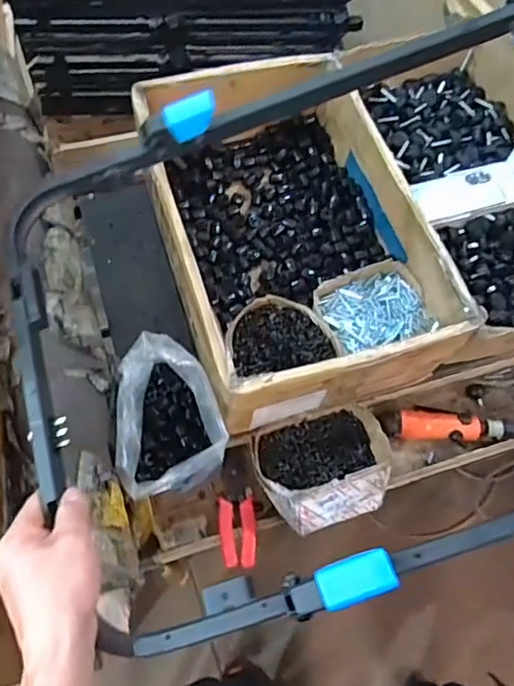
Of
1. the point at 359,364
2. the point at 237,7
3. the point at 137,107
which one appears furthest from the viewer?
the point at 237,7

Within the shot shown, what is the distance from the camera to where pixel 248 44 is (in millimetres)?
1703

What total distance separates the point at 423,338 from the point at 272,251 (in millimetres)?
316

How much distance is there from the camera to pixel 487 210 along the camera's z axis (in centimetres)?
98.0

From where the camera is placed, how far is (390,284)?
88.4 centimetres

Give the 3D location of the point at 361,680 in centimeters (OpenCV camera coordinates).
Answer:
(21.9, 70.9, 128.5)

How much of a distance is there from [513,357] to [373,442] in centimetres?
30.8

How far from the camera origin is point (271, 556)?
51.77 inches

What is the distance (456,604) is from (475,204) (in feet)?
3.469

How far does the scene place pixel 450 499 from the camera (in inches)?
58.18

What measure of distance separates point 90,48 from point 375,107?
971 millimetres

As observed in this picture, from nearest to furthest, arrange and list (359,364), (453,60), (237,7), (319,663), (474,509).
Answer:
(359,364) < (453,60) < (319,663) < (474,509) < (237,7)

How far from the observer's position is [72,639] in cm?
42.6

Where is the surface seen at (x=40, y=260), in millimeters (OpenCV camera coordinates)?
(-266, -102, 691)

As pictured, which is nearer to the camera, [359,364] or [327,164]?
[359,364]

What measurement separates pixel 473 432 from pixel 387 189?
384 mm

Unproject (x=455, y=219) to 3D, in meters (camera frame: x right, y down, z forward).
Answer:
(0.323, -0.204, 0.951)

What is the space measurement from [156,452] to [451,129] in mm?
808

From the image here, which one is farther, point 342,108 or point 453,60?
point 453,60

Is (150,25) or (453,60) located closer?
(453,60)

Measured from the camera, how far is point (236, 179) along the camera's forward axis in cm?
99.3

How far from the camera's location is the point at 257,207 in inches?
38.77

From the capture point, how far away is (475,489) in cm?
148.6
